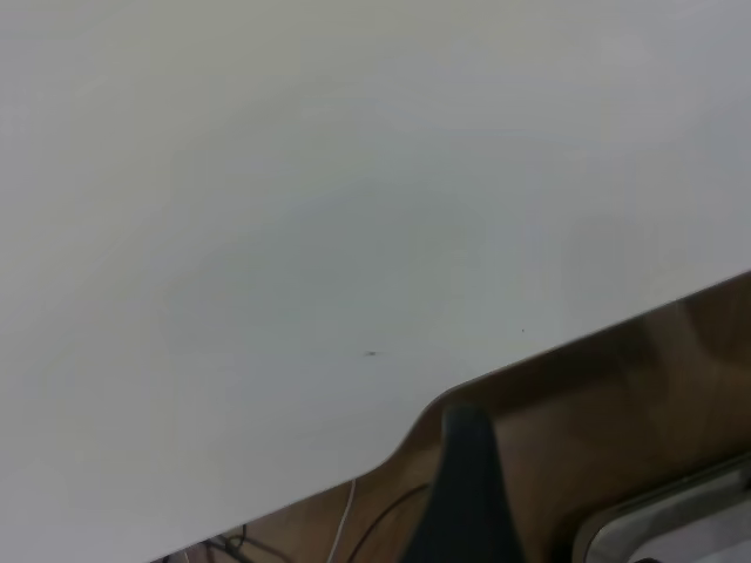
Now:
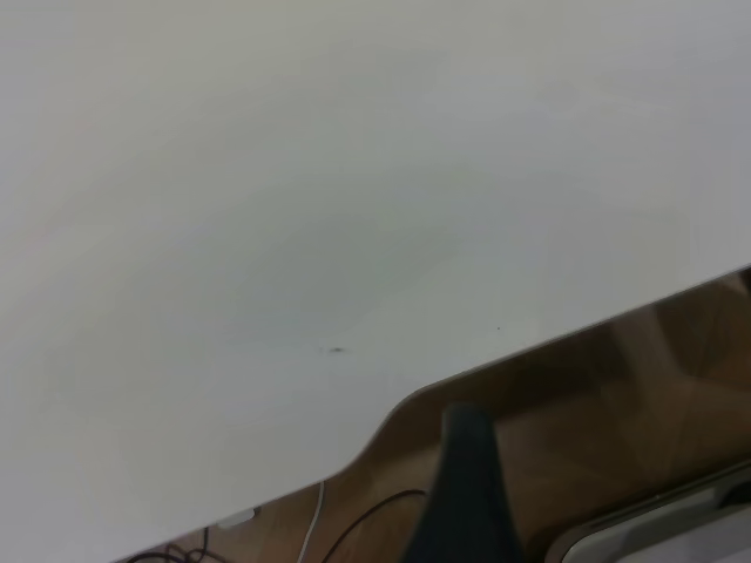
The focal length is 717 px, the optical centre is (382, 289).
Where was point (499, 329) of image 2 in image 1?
[521, 330]
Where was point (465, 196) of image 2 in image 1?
[487, 203]
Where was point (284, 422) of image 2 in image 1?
[321, 422]
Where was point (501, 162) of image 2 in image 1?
[521, 169]
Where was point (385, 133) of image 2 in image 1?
[409, 144]
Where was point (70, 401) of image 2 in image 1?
[124, 405]
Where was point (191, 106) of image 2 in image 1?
[226, 123]
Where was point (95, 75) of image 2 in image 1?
[135, 96]
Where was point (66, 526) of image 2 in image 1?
[124, 520]
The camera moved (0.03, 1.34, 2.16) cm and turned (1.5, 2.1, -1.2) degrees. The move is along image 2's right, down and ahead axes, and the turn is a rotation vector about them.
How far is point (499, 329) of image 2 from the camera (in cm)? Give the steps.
Same point in image 1: (521, 330)
Lens distortion: small
Corrected for the turn = (521, 330) rotated by (-1.5, -2.1, 1.2) degrees = (493, 351)
Parallax in y = 351 - 329 = 22 px
Pixels from centre = 351 - 289 = 62 px
Depth = (focal length * move down - pixels from centre * move ahead) / parallax = (717 * 1.34 - 62 * 2.16) / 22 = (960.78 - 133.92) / 22 = 826.86 / 22 = 37.6 cm
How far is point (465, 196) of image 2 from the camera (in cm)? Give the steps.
Same point in image 1: (487, 203)
Lens distortion: small
Corrected for the turn = (487, 203) rotated by (-1.5, -2.1, 1.2) degrees = (462, 224)
Parallax in y = 224 - 196 = 28 px
Pixels from centre = 224 - 289 = -65 px
Depth = (focal length * move down - pixels from centre * move ahead) / parallax = (717 * 1.34 - (-65) * 2.16) / 28 = (960.78 - (-140.4)) / 28 = 1101.18 / 28 = 39.3 cm
